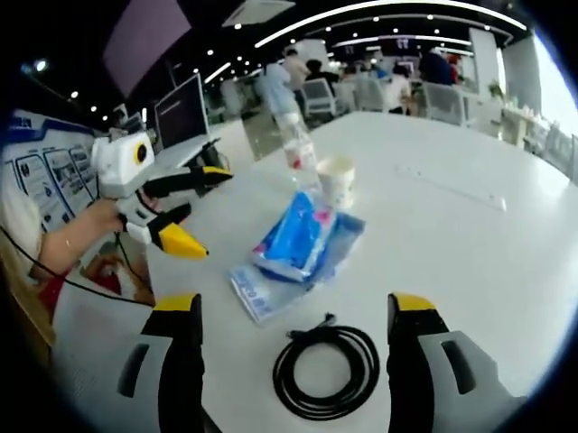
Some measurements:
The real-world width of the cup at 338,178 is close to 57 mm.
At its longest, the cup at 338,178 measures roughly 102 mm.
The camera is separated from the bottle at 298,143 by 353 mm.
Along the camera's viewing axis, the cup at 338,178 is 308 mm out.
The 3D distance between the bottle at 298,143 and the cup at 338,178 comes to 109 mm.
